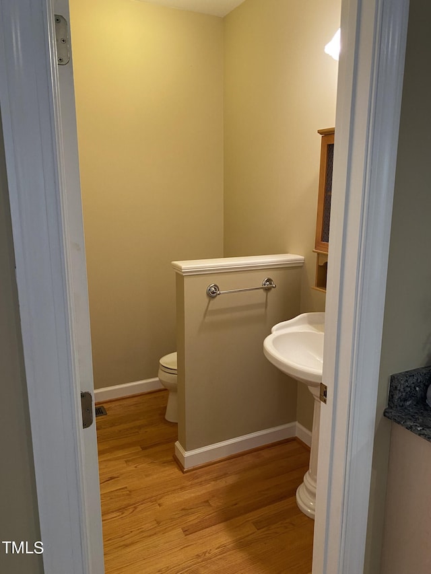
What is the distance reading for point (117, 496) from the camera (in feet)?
7.32

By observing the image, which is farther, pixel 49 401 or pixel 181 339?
pixel 181 339

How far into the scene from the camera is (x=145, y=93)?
3.03m

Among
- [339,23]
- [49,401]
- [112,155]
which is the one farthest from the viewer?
[112,155]

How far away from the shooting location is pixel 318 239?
222 cm

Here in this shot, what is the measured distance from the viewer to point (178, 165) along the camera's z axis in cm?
324

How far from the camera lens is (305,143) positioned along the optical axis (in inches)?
95.3

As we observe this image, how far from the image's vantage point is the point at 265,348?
1.92m

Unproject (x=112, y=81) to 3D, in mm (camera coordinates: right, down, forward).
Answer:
(-693, -1378, 2906)

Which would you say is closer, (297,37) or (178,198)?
(297,37)

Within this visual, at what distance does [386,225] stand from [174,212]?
237 centimetres

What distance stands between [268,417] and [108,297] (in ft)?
4.62

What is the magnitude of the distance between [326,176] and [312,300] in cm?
72

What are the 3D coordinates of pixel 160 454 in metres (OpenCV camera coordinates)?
(-0.33, 1.00, 2.60)

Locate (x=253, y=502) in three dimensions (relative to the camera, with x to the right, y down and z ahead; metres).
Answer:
(0.19, 1.09, 2.20)

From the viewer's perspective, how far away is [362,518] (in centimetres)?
126

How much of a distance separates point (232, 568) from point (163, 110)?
280 cm

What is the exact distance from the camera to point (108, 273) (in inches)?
123

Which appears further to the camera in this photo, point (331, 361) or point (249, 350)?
point (249, 350)

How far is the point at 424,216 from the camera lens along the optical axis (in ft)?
3.84

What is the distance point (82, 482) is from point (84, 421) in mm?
119

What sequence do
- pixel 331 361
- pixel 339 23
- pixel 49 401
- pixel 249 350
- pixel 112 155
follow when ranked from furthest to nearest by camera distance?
pixel 112 155 > pixel 249 350 > pixel 339 23 > pixel 331 361 > pixel 49 401

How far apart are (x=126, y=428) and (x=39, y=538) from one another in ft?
6.78
